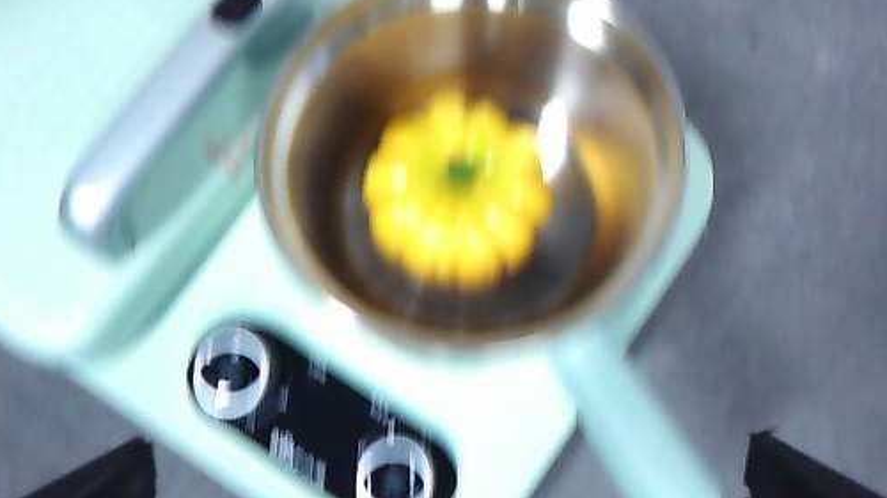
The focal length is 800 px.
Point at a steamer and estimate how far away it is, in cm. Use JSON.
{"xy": [343, 229], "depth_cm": 31.2}
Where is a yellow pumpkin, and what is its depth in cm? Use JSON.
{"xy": [456, 190], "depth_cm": 31.2}
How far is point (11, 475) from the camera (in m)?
0.409
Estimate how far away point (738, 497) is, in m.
0.400
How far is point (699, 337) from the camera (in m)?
0.413
